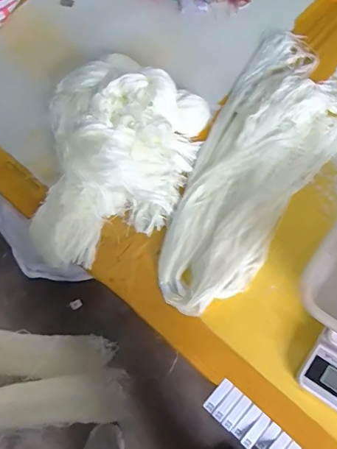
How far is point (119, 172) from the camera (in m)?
0.63
